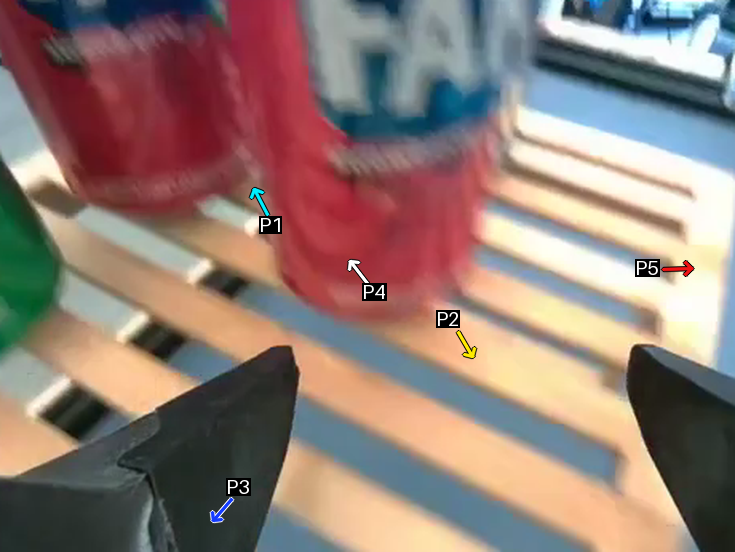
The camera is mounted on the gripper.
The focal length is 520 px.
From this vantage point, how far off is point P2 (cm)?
14.9 centimeters

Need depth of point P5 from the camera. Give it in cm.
18.1 centimeters

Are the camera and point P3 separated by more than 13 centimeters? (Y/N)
N

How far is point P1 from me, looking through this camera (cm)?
19.7 centimeters

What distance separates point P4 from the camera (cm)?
13.5 centimeters

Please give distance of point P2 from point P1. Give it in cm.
10.3 centimeters

